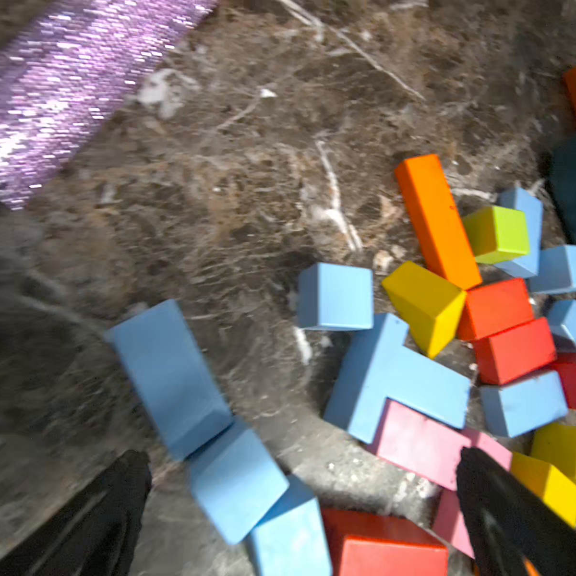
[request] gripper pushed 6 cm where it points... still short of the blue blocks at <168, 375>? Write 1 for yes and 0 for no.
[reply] 0
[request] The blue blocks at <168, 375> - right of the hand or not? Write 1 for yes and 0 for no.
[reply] 0
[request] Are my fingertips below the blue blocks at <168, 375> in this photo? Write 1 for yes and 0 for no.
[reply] 1
